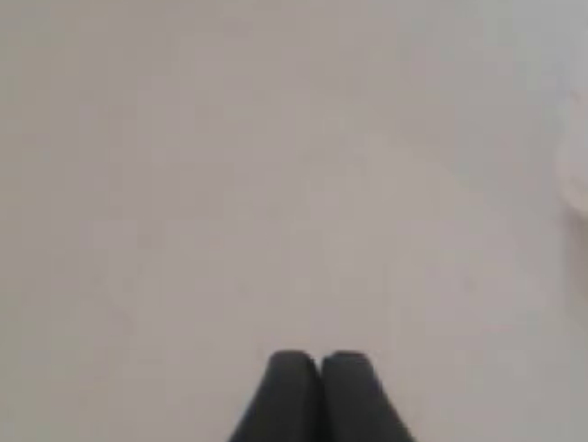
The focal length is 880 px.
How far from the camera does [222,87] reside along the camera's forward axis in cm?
41.5

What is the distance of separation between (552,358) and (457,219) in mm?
63

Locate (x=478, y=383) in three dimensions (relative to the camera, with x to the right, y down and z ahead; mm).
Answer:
(66, 58, 318)

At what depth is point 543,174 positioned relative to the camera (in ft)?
1.072

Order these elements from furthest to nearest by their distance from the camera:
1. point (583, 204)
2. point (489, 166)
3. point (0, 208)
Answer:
point (0, 208) > point (489, 166) > point (583, 204)

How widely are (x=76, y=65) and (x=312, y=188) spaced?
163 millimetres

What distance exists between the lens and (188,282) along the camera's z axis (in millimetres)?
387

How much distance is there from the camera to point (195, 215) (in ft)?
1.301

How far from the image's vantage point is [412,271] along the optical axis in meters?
0.342

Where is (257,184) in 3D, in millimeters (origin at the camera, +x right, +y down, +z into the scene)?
(-16, -16, 388)

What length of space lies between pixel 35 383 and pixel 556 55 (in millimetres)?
265

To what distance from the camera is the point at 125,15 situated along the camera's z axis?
0.459 m

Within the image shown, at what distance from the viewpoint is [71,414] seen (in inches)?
15.39

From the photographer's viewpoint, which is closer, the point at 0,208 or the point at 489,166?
the point at 489,166

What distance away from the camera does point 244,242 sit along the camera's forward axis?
381 mm

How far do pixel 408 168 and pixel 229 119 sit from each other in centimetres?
9.4

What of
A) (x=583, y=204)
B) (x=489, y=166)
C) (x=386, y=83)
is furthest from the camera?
(x=386, y=83)

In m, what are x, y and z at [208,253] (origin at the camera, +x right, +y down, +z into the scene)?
(-0.037, 0.014, 0.387)

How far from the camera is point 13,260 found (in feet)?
1.421

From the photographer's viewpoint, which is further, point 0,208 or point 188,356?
point 0,208

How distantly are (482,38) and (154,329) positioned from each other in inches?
7.30

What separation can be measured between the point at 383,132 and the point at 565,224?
0.087 m
